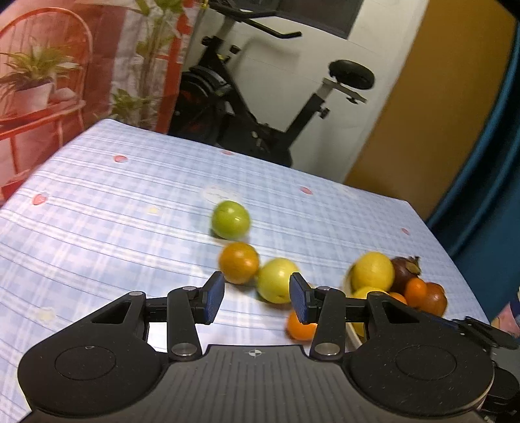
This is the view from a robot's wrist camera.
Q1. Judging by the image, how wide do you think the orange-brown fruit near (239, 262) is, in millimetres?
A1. 41 millimetres.

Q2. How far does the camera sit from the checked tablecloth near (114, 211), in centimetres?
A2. 26.5 centimetres.

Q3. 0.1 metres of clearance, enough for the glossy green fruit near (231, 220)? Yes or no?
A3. Yes.

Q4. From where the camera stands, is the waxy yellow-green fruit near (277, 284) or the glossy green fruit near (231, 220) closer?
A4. The waxy yellow-green fruit.

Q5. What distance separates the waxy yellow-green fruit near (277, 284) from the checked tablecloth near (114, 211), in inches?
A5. 8.4 inches.

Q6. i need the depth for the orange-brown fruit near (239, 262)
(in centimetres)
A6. 23.1 centimetres.

